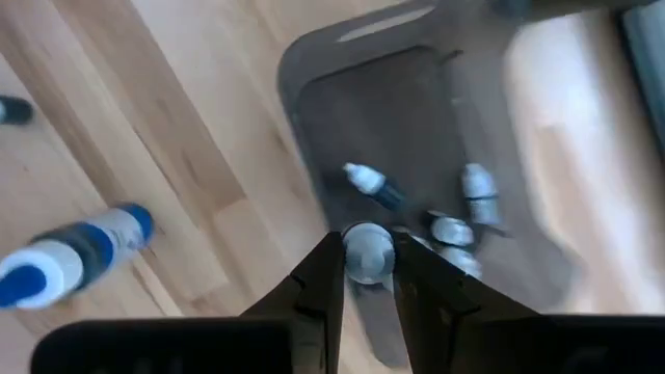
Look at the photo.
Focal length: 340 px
- Out of the point at 587,132 and the point at 106,188, which is closer in?
1. the point at 587,132 2. the point at 106,188
- 2. the point at 106,188
- how much farther is the point at 241,310 compared to the point at 360,229
1. 0.343 m 2. 0.165 m 3. 0.712 m
- 2. 0.165 m
- Tell me how far into the scene the bin at 348,114 sits, measured from the camera.
1. 0.255 m 2. 0.078 m 3. 0.141 m 4. 0.463 m
- 1. 0.255 m
- Distance of the point at 483,87 from the lens?
1. 0.528 m 2. 0.267 m
- 2. 0.267 m
- Let me know whether the point at 367,246 is farther from the camera than 0.05 m.
1. No 2. Yes
- 2. Yes
